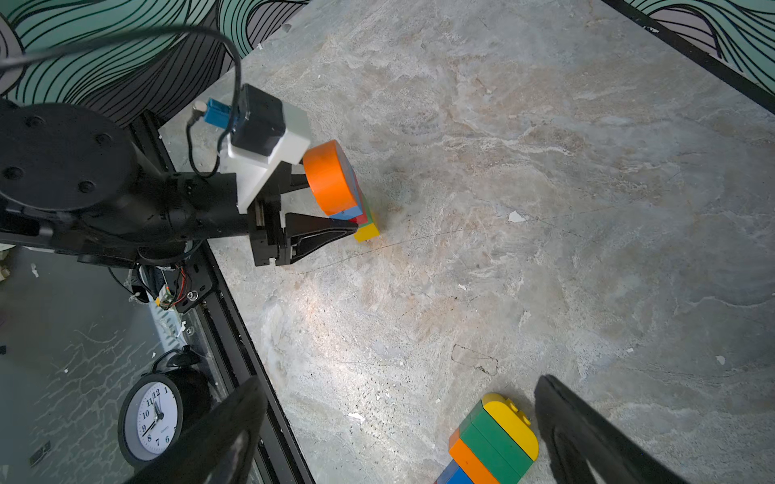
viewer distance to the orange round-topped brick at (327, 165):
0.243 meters
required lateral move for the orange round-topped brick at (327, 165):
left
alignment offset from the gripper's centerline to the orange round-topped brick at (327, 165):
left by 0.062 meters, up by 0.034 meters
